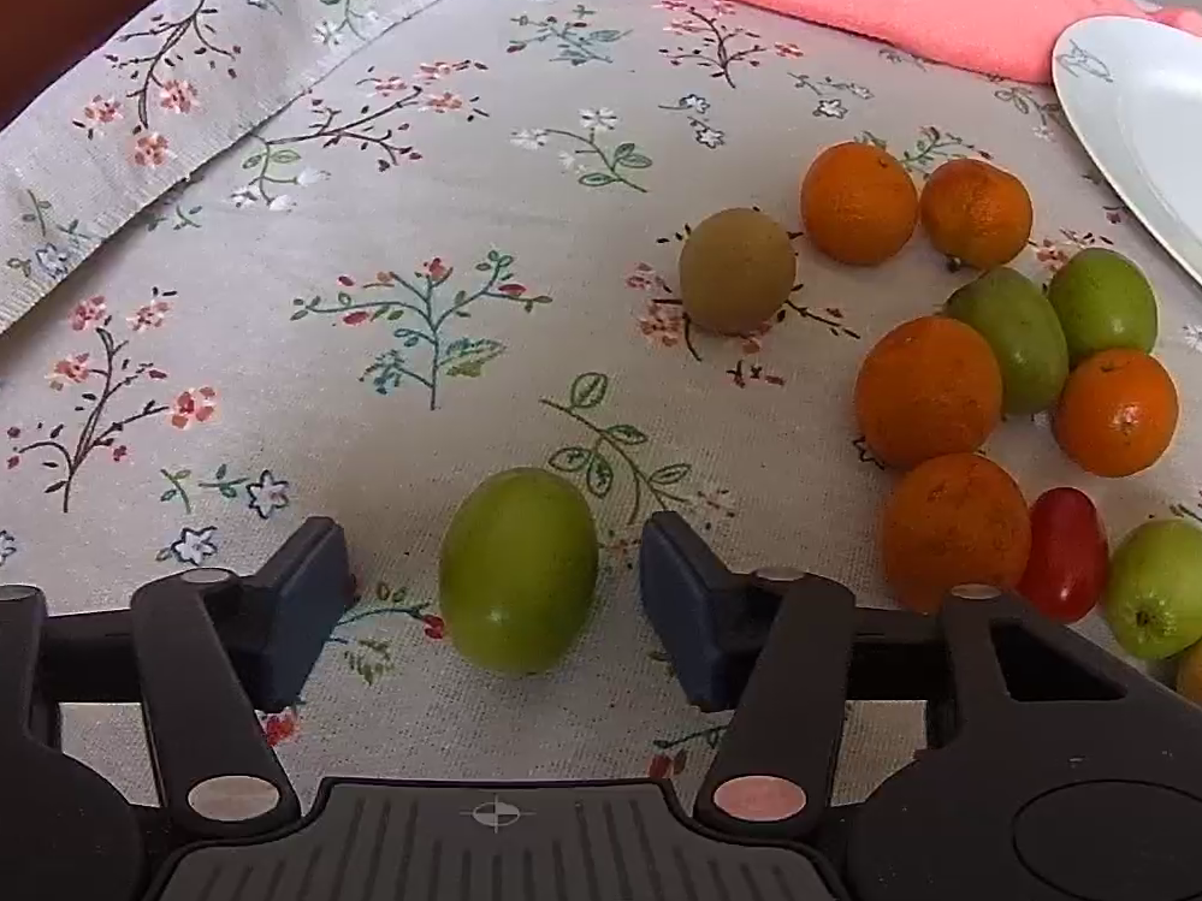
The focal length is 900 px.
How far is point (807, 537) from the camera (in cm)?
17.1
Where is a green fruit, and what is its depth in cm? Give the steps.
Pixel: (520, 567)
Opposite edges: (502, 674), (534, 466)
Size in pixels = √((534 - 502)² + (674 - 466)²) = 210 px
True size ≈ 3.6 cm
Depth = focal length · true size / size in pixels = 900 · 3.6 / 210 = 15.4 cm
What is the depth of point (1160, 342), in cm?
20.1
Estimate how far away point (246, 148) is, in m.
0.255
